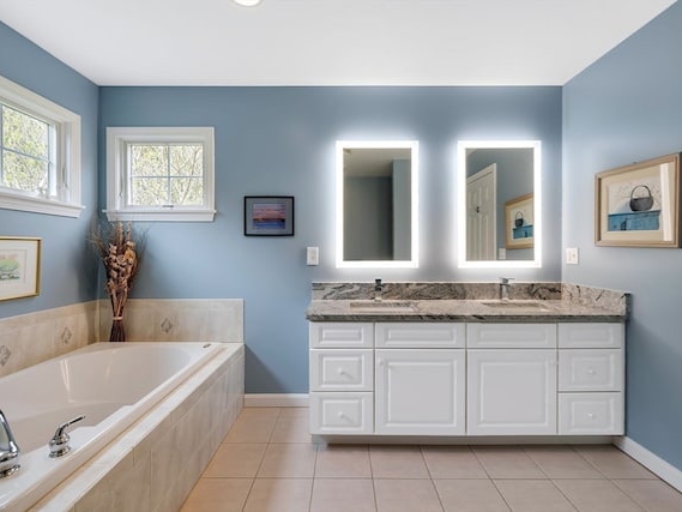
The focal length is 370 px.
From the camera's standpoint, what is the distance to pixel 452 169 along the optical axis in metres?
2.65

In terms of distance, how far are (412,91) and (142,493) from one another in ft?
8.92

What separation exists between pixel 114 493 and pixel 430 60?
2607 millimetres

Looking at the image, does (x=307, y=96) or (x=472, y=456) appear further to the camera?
(x=307, y=96)

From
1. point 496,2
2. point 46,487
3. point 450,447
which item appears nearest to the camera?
point 46,487

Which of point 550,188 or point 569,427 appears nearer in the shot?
point 569,427

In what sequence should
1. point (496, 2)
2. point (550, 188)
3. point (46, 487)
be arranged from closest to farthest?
point (46, 487)
point (496, 2)
point (550, 188)

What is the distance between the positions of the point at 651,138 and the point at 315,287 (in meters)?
2.10

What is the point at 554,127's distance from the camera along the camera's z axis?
8.64 ft

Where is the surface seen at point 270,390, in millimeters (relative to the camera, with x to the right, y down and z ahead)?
(-518, 985, 2692)

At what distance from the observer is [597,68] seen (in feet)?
7.44

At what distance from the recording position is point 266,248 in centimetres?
267

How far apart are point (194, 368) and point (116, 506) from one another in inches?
35.7

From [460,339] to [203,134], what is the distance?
7.33 ft

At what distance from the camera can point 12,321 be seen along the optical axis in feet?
6.49

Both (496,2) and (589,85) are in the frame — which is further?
(589,85)

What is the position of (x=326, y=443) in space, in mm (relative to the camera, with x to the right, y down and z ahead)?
(-85, 1117, 2190)

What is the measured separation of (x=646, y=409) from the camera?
194 cm

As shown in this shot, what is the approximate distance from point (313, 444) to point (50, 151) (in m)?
2.47

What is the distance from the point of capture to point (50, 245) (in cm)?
225

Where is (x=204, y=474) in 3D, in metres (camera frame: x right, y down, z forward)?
(-0.70, 1.13, 1.90)

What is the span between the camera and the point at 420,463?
2.00 metres

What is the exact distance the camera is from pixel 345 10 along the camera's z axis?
1824mm
